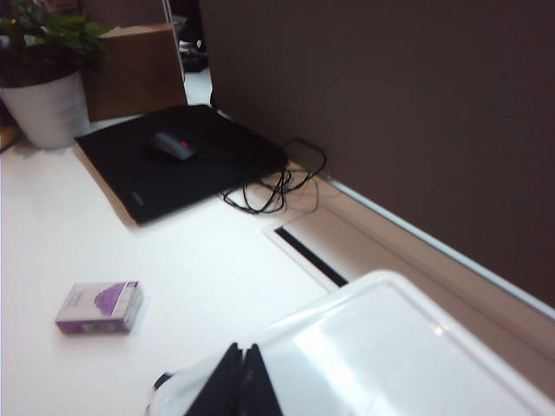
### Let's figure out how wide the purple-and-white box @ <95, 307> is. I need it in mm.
Approx. 55 millimetres.

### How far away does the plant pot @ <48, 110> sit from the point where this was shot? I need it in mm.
Approx. 768 millimetres.

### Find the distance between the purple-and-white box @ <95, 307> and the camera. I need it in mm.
Approx. 425 millimetres.

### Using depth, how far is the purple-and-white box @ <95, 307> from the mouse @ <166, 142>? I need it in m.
Approx. 0.363 metres.

